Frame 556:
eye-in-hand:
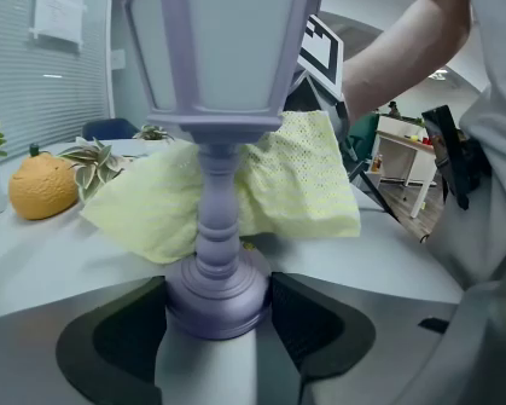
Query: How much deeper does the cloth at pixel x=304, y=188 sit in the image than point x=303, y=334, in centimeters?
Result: 3 centimeters
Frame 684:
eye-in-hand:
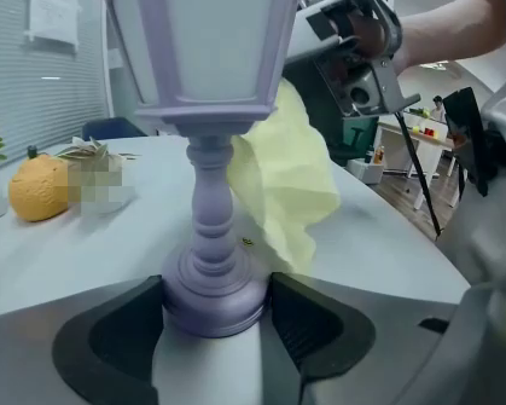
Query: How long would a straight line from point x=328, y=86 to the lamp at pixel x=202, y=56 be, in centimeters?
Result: 16 centimeters
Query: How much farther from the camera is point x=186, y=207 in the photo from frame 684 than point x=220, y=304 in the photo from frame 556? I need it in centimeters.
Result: 11 centimeters
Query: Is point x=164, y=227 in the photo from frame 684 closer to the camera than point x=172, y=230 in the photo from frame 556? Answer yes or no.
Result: no
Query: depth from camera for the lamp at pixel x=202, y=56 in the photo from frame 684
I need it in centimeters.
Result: 4 centimeters
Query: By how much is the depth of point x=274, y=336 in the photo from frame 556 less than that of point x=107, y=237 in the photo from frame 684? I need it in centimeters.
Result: 4 centimeters
